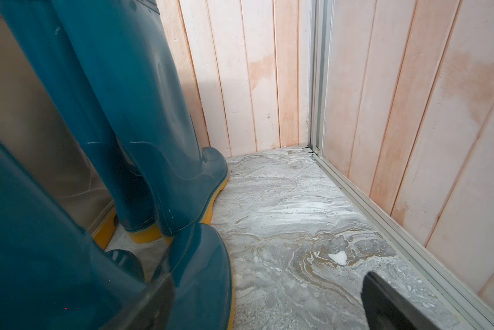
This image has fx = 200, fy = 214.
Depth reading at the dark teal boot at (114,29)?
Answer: approx. 15.3 cm
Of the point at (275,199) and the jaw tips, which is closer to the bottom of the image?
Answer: the jaw tips
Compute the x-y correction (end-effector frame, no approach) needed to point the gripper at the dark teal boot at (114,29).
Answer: 12.3 cm to the left; 11.3 cm up
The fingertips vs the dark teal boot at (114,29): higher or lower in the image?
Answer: lower
